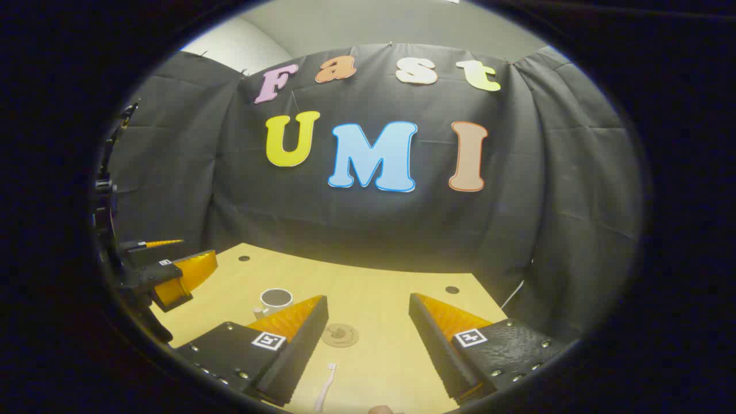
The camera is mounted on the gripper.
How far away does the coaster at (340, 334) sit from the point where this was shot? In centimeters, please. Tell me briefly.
In camera coordinates, the coaster at (340, 334) has a depth of 34.1 cm.

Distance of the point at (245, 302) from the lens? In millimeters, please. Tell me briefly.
Along the camera's viewing axis, the point at (245, 302) is 375 mm out.

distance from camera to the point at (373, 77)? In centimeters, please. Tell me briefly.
Seen from the camera, the point at (373, 77) lies at a depth of 61.2 cm.

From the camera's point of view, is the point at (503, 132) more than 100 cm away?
no

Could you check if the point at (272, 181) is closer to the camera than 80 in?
yes

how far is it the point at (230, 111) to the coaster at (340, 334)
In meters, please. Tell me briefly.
Measured in 3D, the distance from the point at (230, 111) to the coaster at (340, 334) is 1.427 m.

